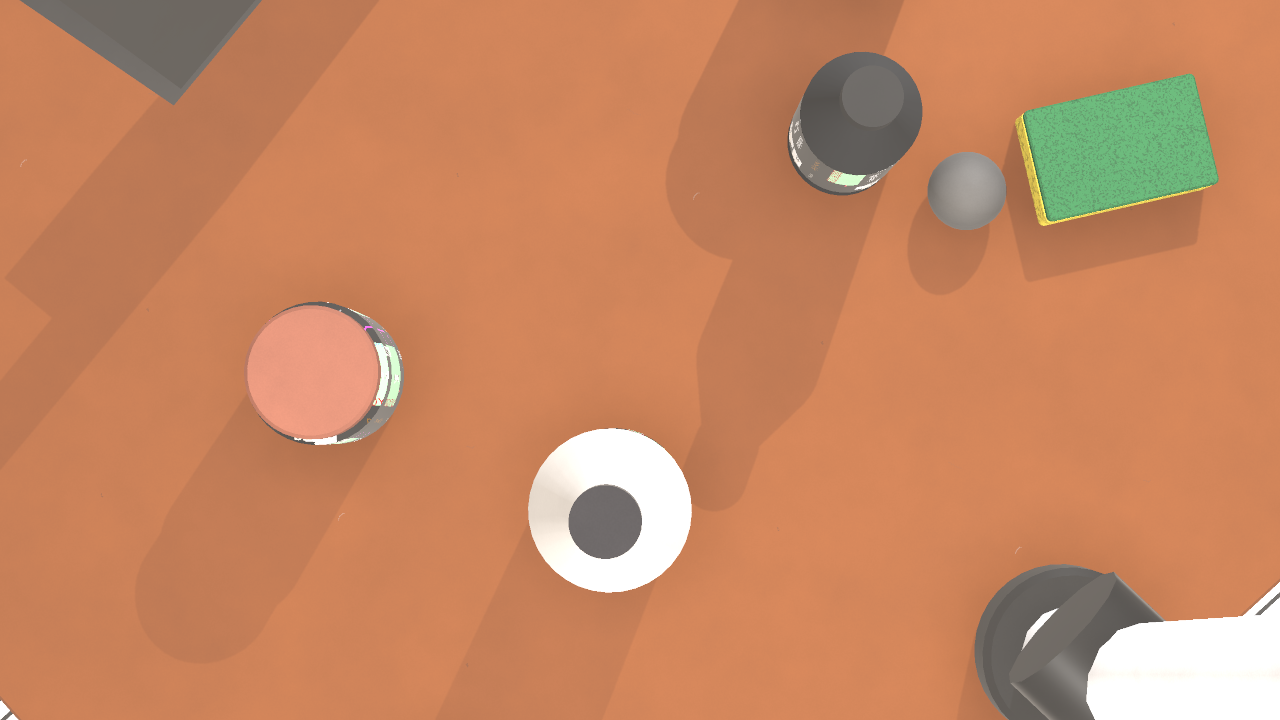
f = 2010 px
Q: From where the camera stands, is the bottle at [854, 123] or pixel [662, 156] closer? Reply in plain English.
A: Going with the bottle at [854, 123].
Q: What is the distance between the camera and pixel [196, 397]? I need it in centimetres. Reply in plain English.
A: Approximately 112.2 cm.
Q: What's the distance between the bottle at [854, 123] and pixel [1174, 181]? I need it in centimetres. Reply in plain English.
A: Close to 22.2 cm.
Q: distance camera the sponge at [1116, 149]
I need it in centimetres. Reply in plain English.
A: Estimated at 109.6 cm.
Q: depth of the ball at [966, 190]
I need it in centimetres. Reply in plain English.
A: Depth: 108.2 cm.
